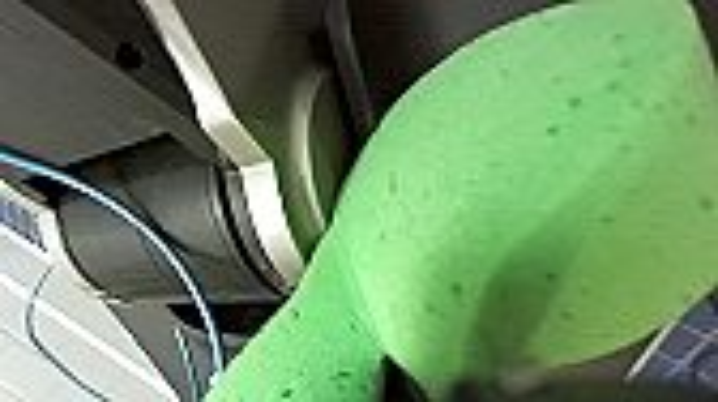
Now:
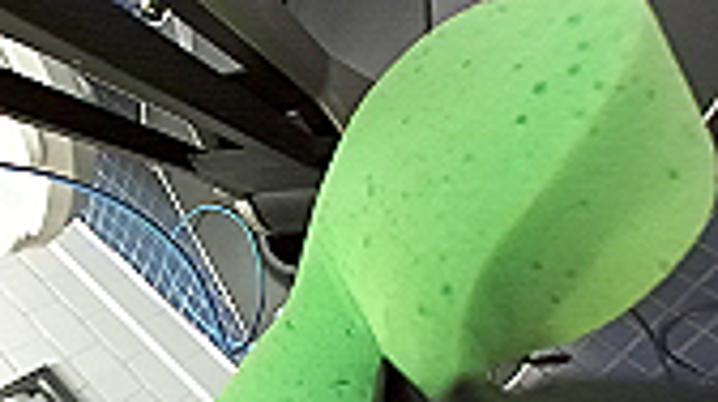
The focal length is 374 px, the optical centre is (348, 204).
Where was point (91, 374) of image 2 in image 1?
out of view
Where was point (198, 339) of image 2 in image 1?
hidden
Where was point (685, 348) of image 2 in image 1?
out of view
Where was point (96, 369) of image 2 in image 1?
out of view
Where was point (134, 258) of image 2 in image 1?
hidden
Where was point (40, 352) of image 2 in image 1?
out of view
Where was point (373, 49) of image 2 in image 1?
out of view
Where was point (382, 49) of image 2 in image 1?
out of view
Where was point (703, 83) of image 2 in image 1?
out of view
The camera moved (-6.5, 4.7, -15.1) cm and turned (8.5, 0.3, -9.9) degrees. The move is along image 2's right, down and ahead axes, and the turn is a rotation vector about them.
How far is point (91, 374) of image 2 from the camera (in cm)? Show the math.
In image 1: out of view, so can't triangulate
Depth ≈ 79.5 cm
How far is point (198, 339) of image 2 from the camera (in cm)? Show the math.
In image 1: hidden, so can't triangulate
Depth ≈ 98.8 cm
